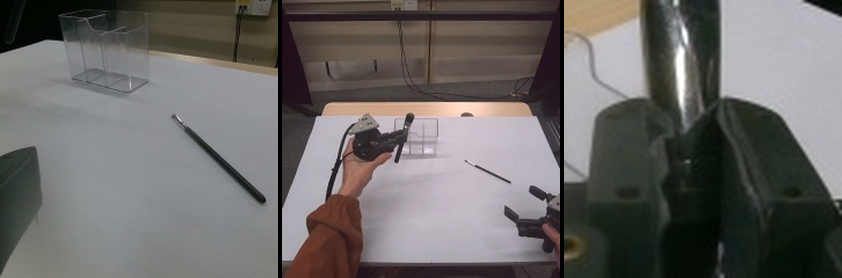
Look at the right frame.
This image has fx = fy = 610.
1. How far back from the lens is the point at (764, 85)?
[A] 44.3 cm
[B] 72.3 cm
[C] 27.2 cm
A
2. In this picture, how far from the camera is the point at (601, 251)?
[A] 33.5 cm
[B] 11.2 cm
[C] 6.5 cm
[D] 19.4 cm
C
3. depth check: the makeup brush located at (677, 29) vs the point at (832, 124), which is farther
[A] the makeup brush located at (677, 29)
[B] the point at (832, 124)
B
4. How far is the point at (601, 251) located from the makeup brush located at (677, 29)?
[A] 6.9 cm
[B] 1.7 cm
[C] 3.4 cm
C
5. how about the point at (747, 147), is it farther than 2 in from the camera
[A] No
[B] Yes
B
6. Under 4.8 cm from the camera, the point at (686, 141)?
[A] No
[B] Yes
A
